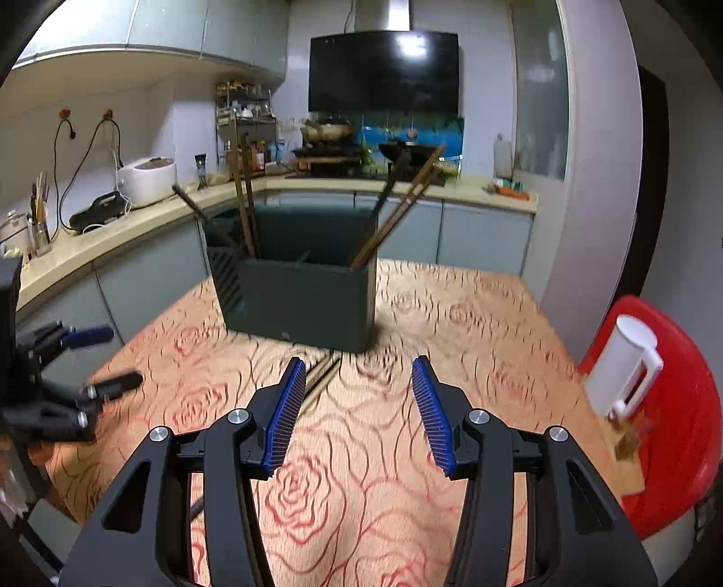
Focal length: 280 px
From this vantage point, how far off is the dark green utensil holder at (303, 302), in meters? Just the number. 0.315
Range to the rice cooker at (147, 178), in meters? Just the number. 0.811
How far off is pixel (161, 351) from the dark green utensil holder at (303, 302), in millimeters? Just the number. 232
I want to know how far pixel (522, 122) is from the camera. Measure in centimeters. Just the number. 105.3
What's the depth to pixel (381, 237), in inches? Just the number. 11.6
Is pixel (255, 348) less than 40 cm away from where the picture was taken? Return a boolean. True
